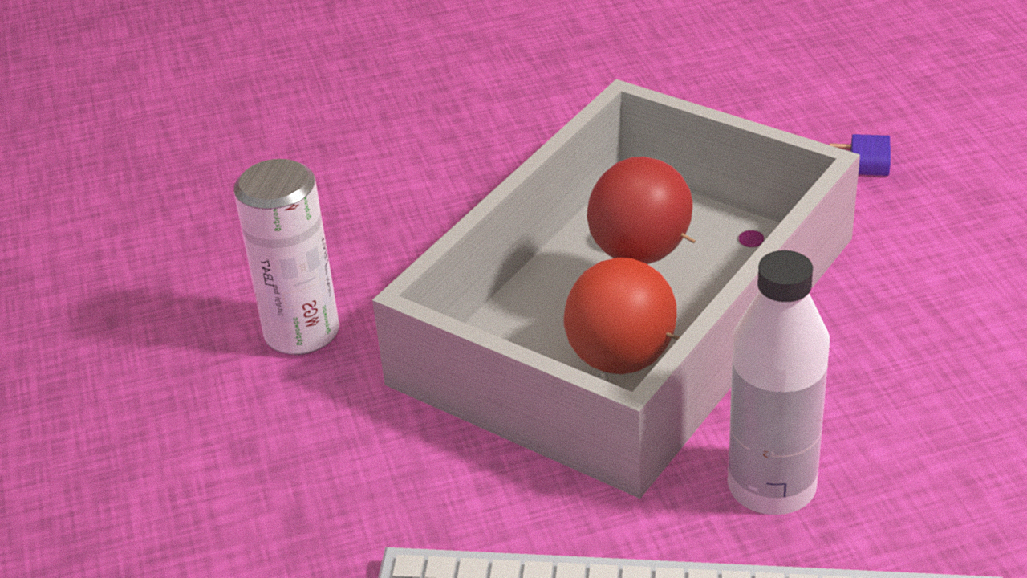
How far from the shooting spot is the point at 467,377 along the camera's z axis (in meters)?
1.044

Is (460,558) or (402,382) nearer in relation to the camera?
(460,558)

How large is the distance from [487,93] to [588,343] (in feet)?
1.250

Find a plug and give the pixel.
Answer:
(870, 153)

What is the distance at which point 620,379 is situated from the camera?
109.0 centimetres

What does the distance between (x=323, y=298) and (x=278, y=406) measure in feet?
0.260

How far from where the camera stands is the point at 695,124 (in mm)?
1203

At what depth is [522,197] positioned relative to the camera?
1.153 metres

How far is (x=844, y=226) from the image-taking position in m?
1.171

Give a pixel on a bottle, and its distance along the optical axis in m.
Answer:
(777, 389), 0.928 m

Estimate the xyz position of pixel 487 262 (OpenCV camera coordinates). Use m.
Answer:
(-0.018, -0.018, 1.142)

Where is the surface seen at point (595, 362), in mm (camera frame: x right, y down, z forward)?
(53, 48, 1064)

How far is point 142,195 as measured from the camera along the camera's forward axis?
1.288m

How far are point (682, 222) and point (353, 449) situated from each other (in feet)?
0.859

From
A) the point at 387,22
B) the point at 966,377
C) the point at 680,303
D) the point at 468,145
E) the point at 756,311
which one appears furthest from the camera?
the point at 387,22

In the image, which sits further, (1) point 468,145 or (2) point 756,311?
(1) point 468,145

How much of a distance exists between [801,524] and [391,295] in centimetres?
29.7

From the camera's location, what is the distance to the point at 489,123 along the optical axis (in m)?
1.338

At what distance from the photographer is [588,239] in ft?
3.962
